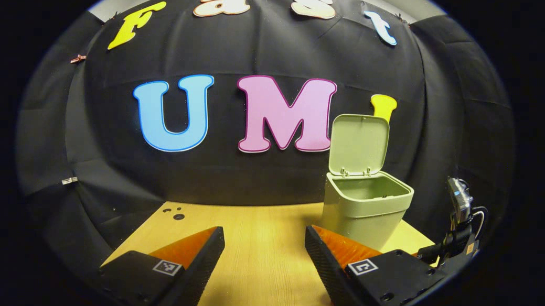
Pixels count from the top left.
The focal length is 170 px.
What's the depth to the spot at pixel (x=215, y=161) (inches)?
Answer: ~23.9 inches.
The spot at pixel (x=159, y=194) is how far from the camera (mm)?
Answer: ~637 millimetres.
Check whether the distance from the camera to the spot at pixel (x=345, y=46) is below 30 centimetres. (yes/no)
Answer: No.
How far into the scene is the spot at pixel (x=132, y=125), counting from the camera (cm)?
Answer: ~48.9 centimetres.
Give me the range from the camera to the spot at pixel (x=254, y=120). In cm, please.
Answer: ~57.2 centimetres.
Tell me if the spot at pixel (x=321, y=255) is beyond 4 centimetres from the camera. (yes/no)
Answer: Yes.
